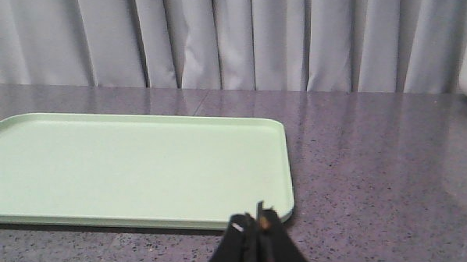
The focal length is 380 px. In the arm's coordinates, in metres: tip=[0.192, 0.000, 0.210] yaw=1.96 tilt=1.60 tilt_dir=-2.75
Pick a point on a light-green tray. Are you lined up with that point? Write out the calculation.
Light-green tray: pixel (75, 169)
Going straight down, the gripper lands: below the image
Offset right in the image: about -0.187 m
Offset up in the image: about 0.267 m
Image right, in the arm's axes = (cos(yaw), sin(yaw)) = (cos(1.96), sin(1.96)) = (-0.379, 0.925)
Image up, in the arm's axes = (-sin(yaw), cos(yaw)) = (-0.925, -0.379)
Move = offset right * image right + offset up * image up = -0.187 * (-0.379, 0.925) + 0.267 * (-0.925, -0.379) = (-0.176, -0.274) m
Target = tip + move = (0.192, 0.000) + (-0.176, -0.274) = (0.016, -0.274) m
Distance to move = sqrt((-0.176)^2 + (-0.274)^2) = 0.326 m
Lined up (within 0.02 m)? 0.326 >= 0.02, so no
